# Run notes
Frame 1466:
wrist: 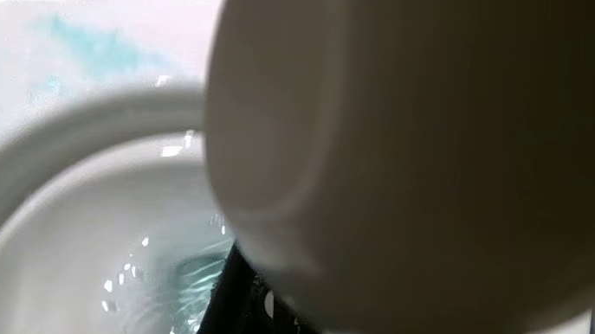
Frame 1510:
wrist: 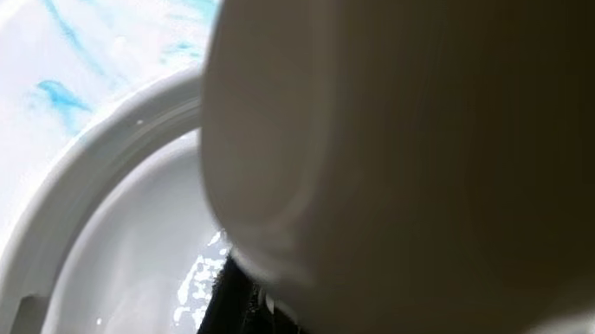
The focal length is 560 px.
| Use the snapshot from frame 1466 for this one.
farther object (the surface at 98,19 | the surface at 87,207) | the surface at 87,207 |
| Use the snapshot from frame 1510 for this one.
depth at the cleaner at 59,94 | 27.4 cm |
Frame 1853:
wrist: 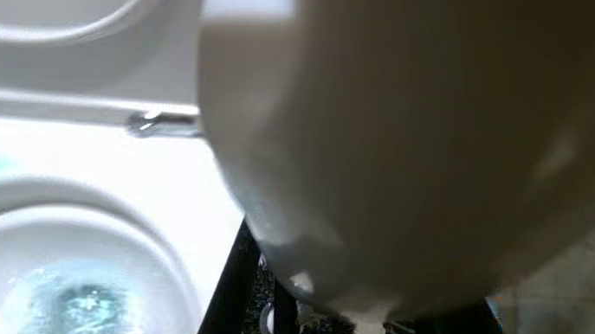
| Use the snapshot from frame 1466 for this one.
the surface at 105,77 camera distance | 27.3 cm |
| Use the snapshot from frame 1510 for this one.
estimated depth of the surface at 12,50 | 27.9 cm |
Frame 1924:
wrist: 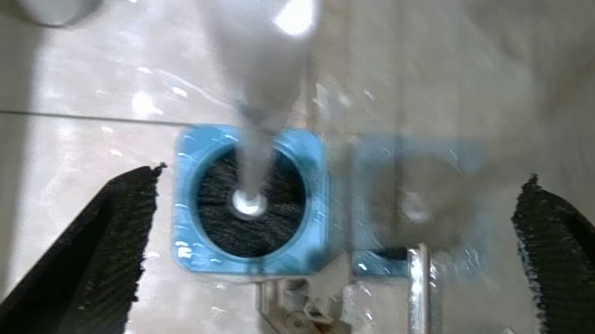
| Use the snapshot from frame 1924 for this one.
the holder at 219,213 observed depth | 38.7 cm |
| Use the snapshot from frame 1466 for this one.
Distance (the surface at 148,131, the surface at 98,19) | 6.7 cm |
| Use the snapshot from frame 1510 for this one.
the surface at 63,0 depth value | 28.8 cm |
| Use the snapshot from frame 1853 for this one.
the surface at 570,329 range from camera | 85.4 cm |
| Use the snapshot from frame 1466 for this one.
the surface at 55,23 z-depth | 27.7 cm |
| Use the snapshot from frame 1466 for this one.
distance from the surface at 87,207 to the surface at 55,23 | 11.4 cm |
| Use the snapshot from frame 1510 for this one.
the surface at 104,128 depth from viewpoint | 27.5 cm |
